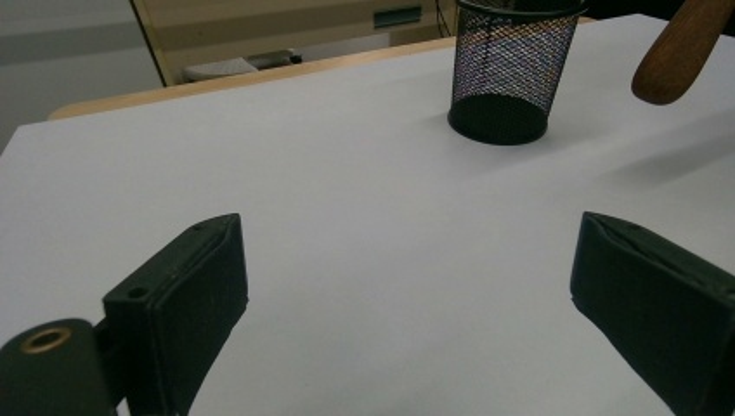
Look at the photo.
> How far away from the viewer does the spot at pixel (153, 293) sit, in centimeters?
6.1
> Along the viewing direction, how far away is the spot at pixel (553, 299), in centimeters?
18.5
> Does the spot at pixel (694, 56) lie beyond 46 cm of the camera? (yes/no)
no
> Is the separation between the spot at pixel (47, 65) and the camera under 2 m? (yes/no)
yes
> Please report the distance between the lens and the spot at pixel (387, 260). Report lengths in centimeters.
20.7
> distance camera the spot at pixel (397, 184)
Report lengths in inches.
10.2
